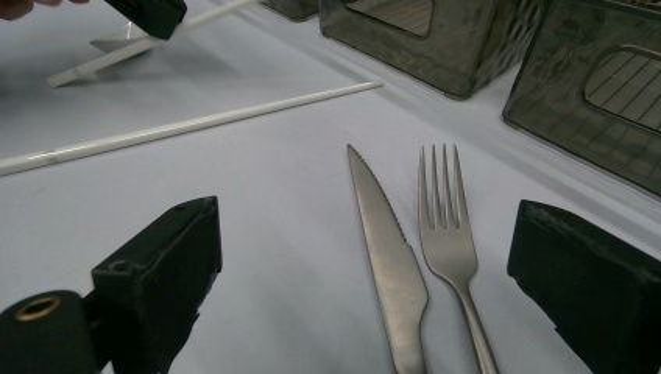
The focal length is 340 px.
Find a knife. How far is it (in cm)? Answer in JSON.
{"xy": [395, 270], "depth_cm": 14.8}
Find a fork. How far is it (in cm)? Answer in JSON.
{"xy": [446, 237], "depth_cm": 15.7}
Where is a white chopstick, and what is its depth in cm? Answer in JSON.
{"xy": [24, 162], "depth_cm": 21.0}
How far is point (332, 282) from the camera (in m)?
0.147
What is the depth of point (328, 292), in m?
0.144
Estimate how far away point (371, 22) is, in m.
0.246
